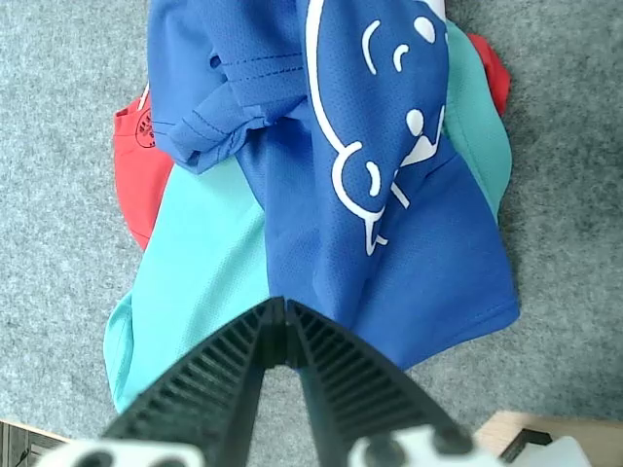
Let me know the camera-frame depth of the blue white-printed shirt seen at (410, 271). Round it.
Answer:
20 cm.
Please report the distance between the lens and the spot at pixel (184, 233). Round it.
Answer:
25 cm.
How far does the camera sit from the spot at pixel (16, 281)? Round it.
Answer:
36 cm.
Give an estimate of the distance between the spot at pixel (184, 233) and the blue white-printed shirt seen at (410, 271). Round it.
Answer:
13 cm.
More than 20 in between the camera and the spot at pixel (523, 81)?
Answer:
No.
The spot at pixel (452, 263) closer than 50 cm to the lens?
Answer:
Yes.
